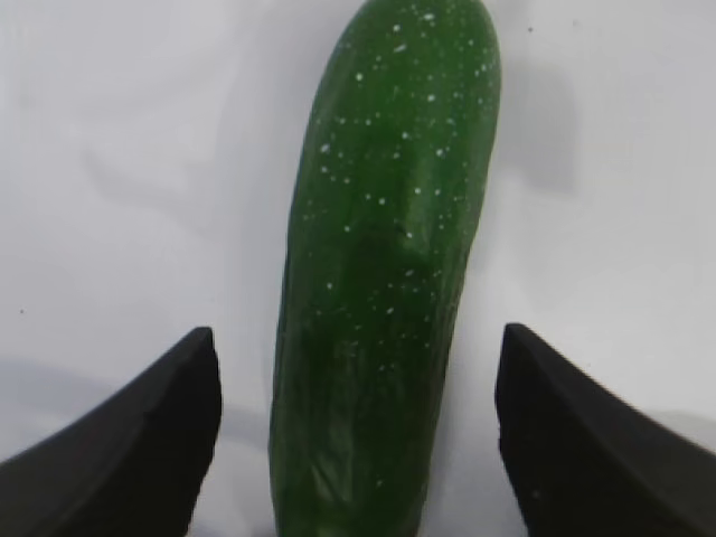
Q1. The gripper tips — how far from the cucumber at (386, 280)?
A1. ~0.020 meters

